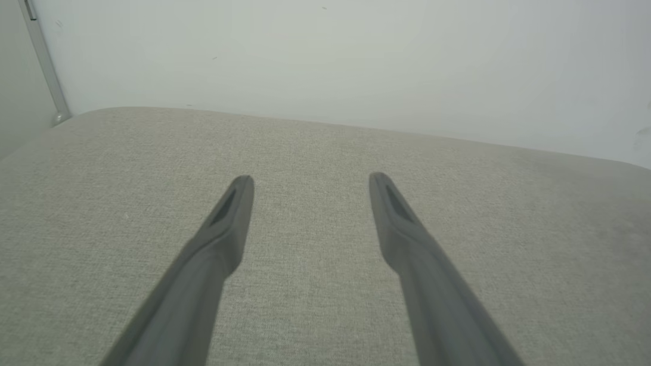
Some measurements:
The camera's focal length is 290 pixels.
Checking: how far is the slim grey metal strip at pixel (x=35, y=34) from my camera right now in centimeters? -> around 53 centimeters
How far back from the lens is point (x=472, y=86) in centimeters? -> around 62 centimeters
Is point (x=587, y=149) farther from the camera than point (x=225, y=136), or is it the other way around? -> point (x=587, y=149)
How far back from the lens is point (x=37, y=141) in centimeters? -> around 36 centimeters
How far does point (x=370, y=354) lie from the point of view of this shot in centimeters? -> around 20 centimeters
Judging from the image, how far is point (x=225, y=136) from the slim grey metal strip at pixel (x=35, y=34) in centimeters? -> around 50 centimeters
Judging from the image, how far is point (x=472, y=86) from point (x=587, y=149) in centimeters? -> around 39 centimeters
